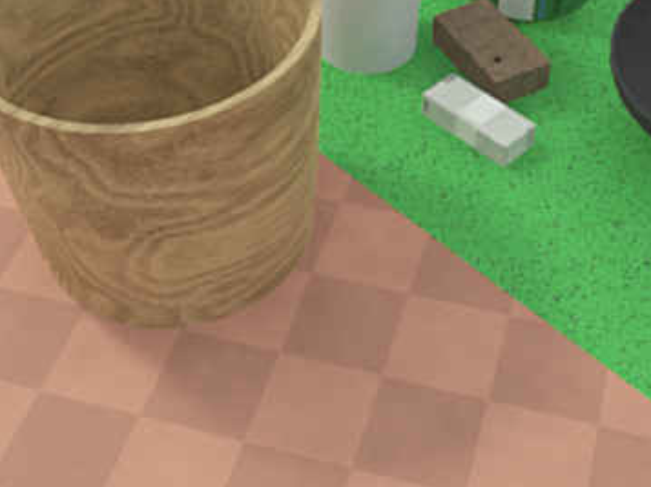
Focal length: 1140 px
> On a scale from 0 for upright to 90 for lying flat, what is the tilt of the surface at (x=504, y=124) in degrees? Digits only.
90
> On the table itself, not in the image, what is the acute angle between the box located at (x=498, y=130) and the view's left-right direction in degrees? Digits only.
47
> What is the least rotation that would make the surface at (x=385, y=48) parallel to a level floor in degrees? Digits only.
88
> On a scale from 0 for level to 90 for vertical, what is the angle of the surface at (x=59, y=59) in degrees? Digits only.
86
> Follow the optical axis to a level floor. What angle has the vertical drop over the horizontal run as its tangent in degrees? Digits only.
49
